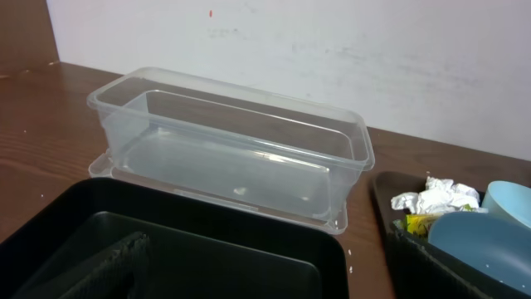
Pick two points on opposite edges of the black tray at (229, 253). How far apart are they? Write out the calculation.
Real span ≈ 26.8 cm
Edge pixels: (9, 238), (333, 238)
Span in the image = 333 − 9 = 324 px
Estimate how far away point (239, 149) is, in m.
0.295
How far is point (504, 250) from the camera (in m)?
0.316
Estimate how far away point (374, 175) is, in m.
0.449
